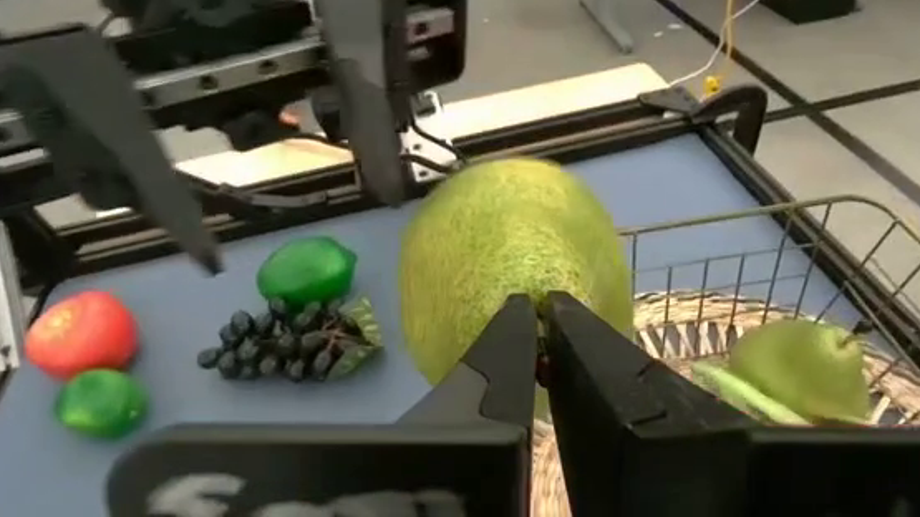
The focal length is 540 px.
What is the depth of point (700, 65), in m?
2.258
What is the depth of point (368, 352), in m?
0.416
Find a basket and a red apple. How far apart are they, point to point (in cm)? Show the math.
Basket: at (697, 315), depth: about 42.8 cm
Red apple: at (80, 340), depth: about 42.0 cm
Gap in the image plane: about 49.0 cm
Depth gap = 42.8 - 42.0 = 0.8 cm
Distance = sqrt(gap in the image plane^2 + depth gap^2) = sqrt(49.0^2 + 0.8^2) = 49.0 cm
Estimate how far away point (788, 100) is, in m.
2.042
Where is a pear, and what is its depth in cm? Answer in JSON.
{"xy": [796, 358], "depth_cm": 30.1}
